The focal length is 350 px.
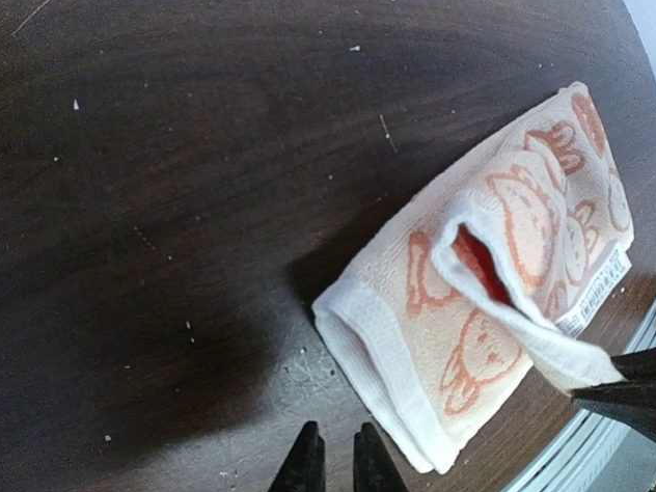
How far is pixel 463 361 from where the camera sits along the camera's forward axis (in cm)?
13.7

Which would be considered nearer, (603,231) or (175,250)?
(175,250)

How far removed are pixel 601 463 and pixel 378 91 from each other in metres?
0.415

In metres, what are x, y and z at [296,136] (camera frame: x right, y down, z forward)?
(-0.013, -0.043, 0.134)

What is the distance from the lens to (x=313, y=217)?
136 millimetres

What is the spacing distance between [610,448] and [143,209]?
0.464m

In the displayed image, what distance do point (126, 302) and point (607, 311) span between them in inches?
13.39

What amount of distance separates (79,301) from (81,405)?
0.040 meters

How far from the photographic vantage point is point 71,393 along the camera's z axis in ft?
0.322

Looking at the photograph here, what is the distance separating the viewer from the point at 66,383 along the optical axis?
98mm

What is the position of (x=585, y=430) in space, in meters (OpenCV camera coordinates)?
(0.232, 0.165, 0.224)

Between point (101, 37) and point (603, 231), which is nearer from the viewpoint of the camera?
point (101, 37)

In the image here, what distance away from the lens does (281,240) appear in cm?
13.1

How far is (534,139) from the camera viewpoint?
0.546ft

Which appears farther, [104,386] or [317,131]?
[317,131]

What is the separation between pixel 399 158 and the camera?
15.1cm

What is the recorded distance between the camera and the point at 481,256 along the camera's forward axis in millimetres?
111

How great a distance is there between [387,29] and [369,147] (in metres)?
0.069

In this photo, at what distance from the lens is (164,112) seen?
0.376 feet

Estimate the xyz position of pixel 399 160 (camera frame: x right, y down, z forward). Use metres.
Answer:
(0.032, -0.038, 0.151)

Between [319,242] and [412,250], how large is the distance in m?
0.036
